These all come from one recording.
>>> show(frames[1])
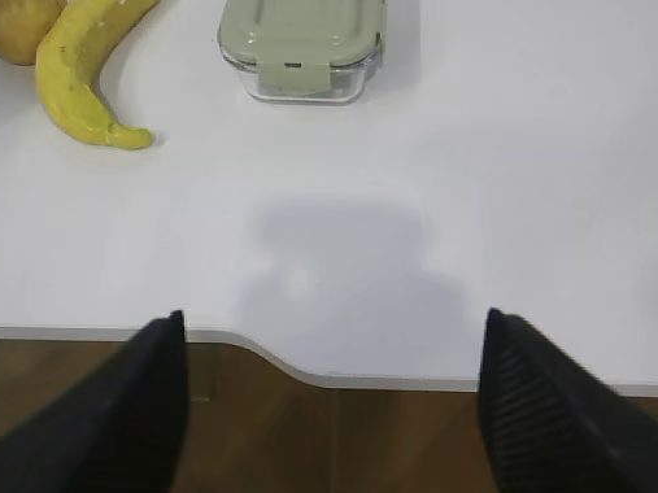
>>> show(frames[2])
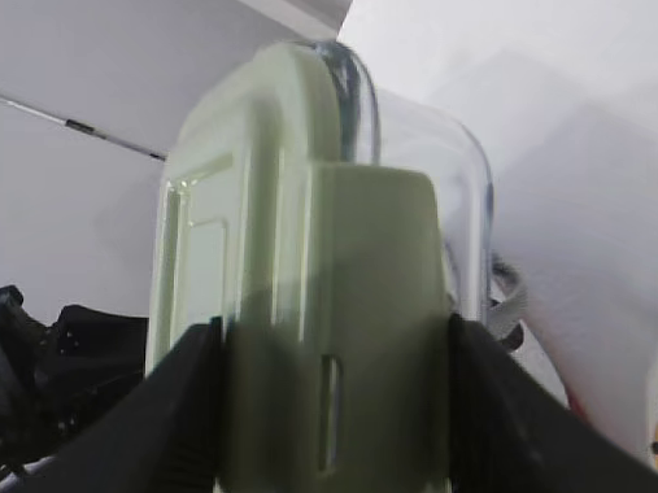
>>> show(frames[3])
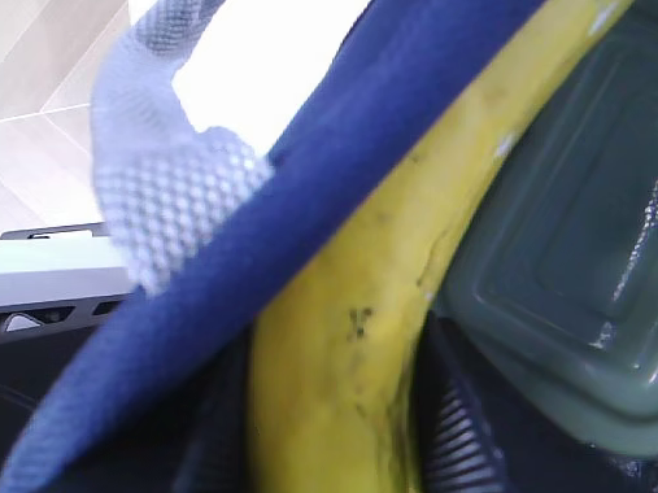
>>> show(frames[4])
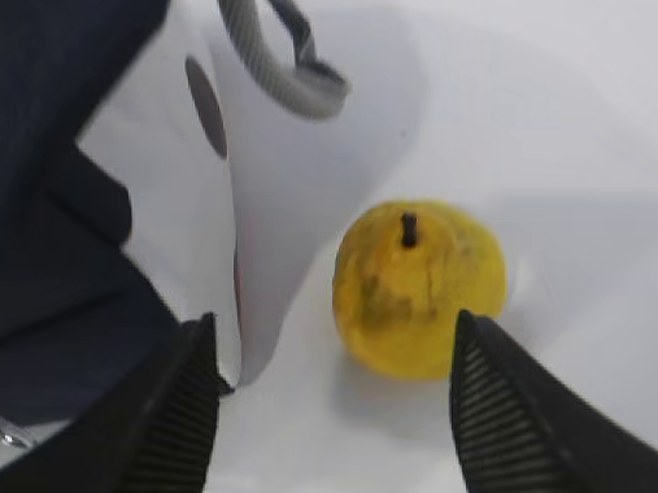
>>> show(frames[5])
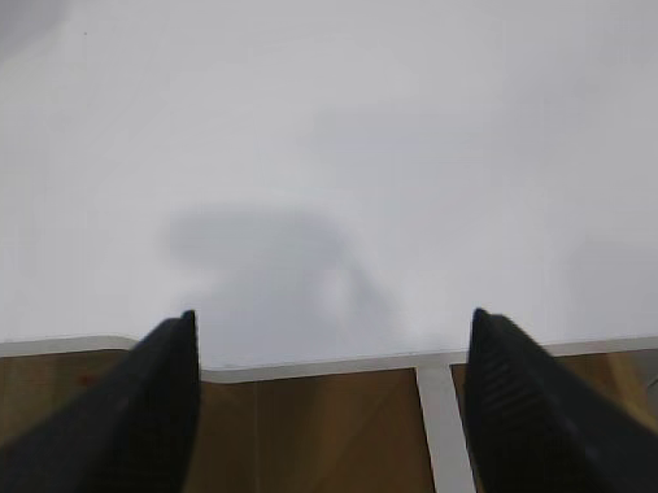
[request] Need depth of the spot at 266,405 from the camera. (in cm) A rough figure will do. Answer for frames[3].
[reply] The spot at 266,405 sits about 10 cm away.
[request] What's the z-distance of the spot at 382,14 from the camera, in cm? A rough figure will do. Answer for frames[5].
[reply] It's about 49 cm away.
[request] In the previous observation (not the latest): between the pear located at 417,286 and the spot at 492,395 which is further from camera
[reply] That's the pear located at 417,286.
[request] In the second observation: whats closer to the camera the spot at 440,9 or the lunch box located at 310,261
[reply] It's the lunch box located at 310,261.
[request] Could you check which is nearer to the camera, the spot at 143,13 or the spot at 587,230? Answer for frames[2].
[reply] The spot at 587,230, by the look of it.
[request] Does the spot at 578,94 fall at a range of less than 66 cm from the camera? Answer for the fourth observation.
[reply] Yes
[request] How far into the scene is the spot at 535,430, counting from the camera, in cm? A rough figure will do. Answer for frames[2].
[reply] Looks like 8 cm.
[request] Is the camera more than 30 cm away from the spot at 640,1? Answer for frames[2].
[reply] Yes
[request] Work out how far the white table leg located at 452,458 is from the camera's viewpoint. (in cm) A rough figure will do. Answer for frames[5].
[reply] That's 114 cm.
